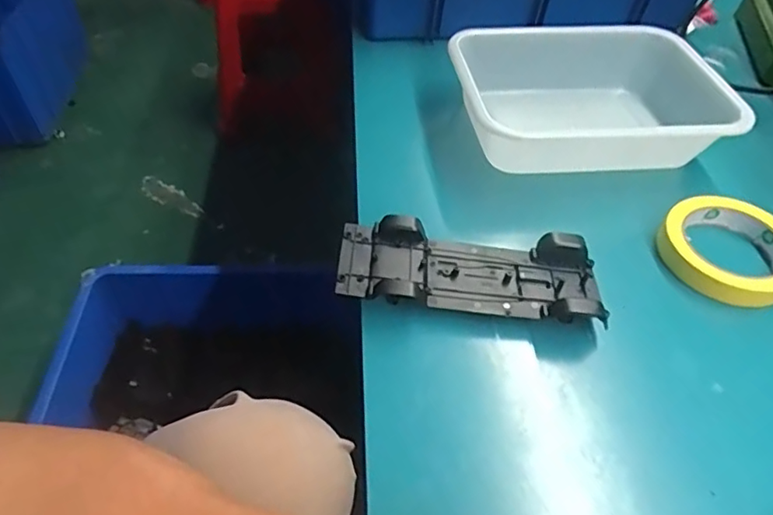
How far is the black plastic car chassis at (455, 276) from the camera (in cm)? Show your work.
Edges: (339, 254), (596, 282)
True size ≈ 19.5 cm
Size in the image = √((596 − 339)² + (282 − 254)²) = 259 px
Focal length ≈ 560 px
Distance = focal length × true size ÷ size in the image = 560 × 19.5 ÷ 259 = 42.2 cm
